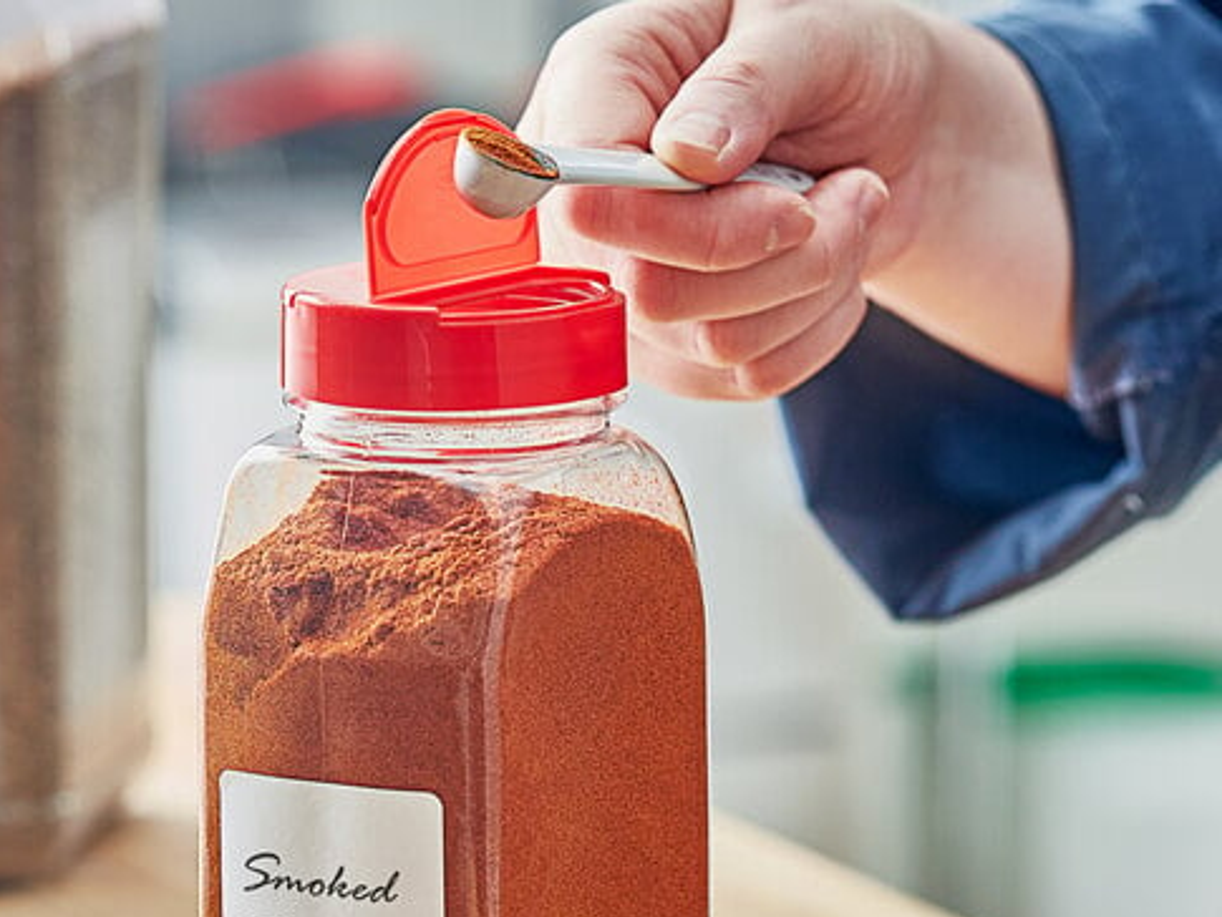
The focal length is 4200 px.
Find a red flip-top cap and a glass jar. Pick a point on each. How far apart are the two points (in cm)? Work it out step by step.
Red flip-top cap: at (449, 303), depth ≈ 80.9 cm
Glass jar: at (447, 837), depth ≈ 79.6 cm
Difference in the image plane ≈ 10.3 cm
Depth difference = 80.9 − 79.6 = 1.3 cm
Total distance = √(difference in the image plane² + depth difference²) = √(10.3² + 1.3²) = 10.4 cm
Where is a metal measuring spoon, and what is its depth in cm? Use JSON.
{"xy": [548, 167], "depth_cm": 80.9}
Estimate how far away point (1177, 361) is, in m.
1.07
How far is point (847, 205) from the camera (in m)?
0.90
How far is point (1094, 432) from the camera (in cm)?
110.8
